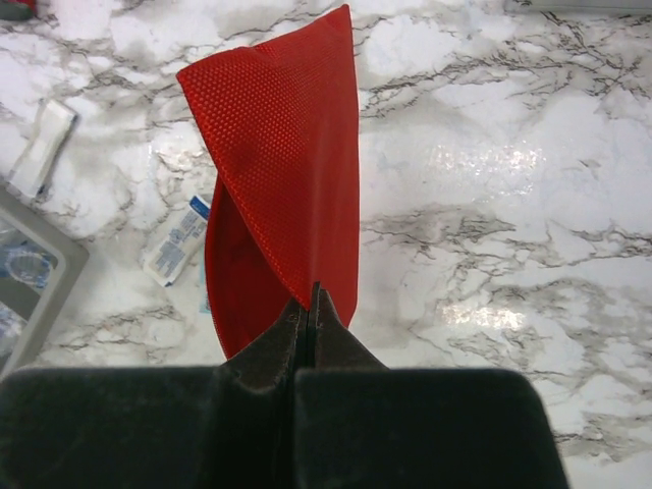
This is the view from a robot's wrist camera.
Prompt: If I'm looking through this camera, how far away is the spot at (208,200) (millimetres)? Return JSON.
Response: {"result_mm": 330}

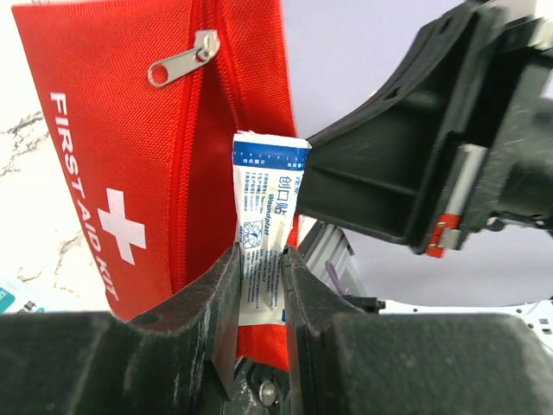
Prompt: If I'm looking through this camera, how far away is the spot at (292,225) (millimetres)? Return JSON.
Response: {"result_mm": 140}

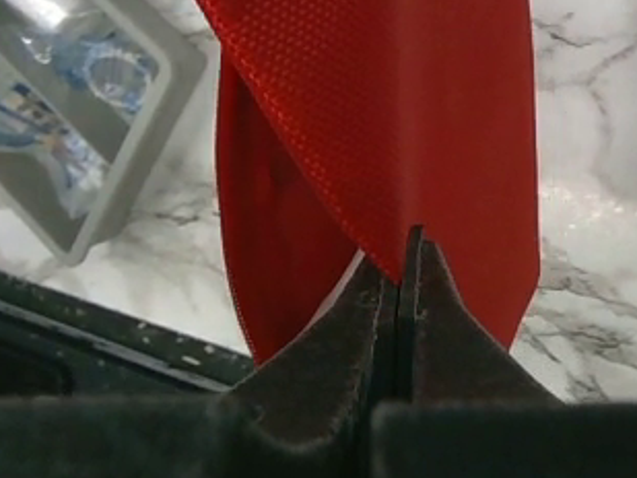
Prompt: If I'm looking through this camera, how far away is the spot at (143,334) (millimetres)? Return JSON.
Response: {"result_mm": 501}

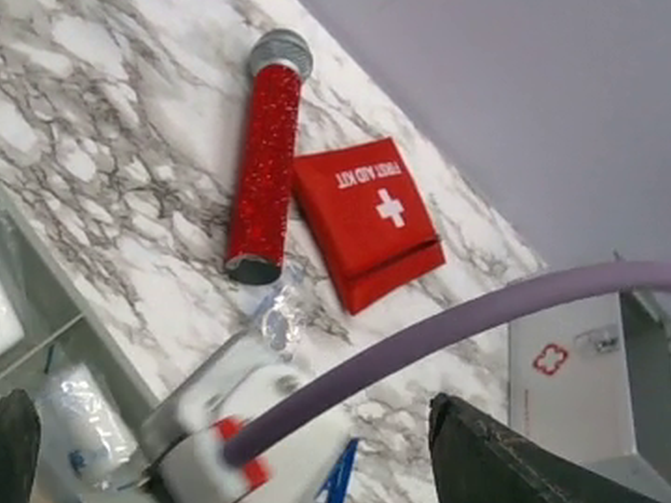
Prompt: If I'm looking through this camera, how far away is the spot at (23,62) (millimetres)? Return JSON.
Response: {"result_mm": 443}

